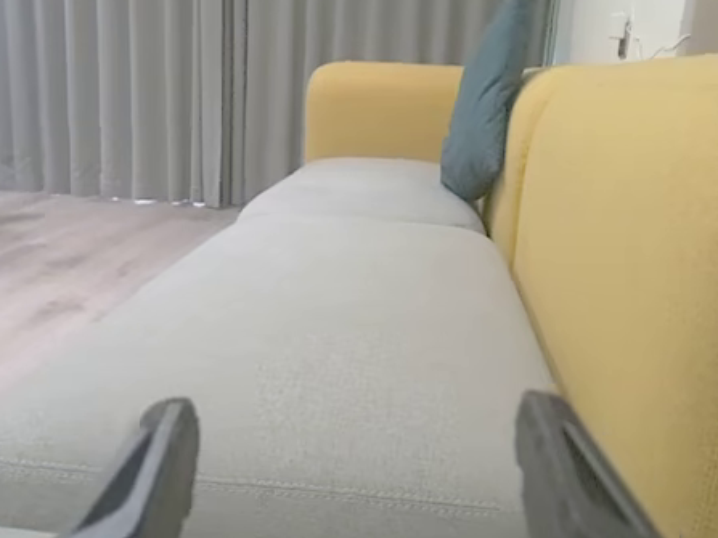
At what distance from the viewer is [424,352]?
824 mm

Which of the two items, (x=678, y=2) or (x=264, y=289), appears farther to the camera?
(x=678, y=2)

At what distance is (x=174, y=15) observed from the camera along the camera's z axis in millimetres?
3730

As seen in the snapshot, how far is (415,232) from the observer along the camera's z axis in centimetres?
150.1

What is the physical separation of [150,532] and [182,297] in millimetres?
914

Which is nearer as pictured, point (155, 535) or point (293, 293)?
point (155, 535)

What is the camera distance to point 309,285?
1028 mm

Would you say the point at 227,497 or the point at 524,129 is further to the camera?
the point at 524,129

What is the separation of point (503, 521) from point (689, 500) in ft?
0.440

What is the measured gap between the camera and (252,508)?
59.3 cm

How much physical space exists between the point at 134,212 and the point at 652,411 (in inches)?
126.99

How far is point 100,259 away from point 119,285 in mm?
361

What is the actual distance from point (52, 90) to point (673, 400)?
150.06 inches

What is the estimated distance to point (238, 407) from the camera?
67.6 centimetres

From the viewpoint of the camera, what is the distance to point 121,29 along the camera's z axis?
148.25 inches

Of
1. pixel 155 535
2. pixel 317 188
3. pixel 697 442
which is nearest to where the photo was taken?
pixel 155 535

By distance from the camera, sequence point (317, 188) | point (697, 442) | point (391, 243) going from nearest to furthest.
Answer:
point (697, 442) < point (391, 243) < point (317, 188)

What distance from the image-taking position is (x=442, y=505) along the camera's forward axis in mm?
593

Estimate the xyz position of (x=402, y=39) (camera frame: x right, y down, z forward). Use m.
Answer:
(0.193, -1.021, 3.691)

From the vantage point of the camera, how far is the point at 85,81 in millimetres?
3830

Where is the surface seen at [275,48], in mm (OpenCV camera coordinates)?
(-383, -996, 3741)

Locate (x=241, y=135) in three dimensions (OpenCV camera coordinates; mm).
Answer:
(-556, -623, 3832)

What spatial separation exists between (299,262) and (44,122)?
3154 millimetres
